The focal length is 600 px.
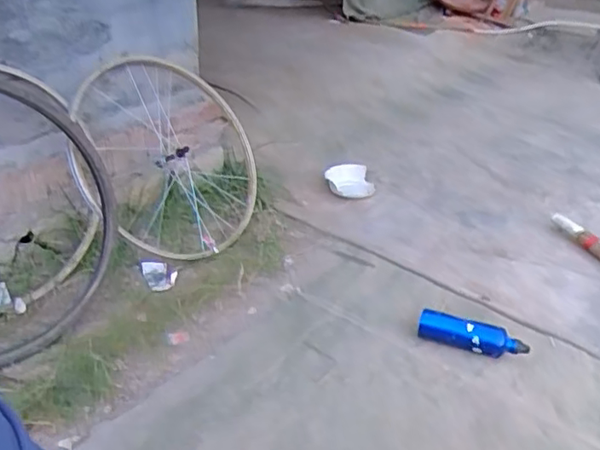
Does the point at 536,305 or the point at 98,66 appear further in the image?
the point at 98,66

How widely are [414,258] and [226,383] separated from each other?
637mm

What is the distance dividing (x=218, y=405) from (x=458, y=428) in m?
0.498

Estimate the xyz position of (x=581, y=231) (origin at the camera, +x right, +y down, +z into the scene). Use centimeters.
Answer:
(80.2, 1.8, 172.1)

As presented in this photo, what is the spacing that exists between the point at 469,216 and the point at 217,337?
0.917 m

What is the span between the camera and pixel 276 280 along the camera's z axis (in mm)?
1618

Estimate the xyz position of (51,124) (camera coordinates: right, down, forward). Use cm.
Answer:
(-61.9, -24.9, 150.5)

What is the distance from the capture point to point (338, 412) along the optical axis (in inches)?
49.45

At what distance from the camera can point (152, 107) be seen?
1911mm

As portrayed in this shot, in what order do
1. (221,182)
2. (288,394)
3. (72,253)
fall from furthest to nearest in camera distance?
(221,182), (72,253), (288,394)

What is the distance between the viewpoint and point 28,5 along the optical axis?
1448 millimetres

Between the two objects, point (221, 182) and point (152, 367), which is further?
point (221, 182)

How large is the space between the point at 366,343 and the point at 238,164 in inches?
33.54

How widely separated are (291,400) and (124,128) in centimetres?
93.1

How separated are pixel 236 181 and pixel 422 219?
1.932 ft

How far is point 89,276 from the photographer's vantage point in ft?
5.152

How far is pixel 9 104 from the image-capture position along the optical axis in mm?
1426

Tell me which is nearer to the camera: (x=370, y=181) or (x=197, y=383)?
(x=197, y=383)

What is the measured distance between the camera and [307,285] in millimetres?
1610

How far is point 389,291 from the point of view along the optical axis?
1567 mm

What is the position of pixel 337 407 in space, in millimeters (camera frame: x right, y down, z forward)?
(78, 384, 1269)

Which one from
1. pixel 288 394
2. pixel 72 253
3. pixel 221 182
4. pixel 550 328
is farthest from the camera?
pixel 221 182

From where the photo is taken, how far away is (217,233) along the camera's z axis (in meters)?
1.896
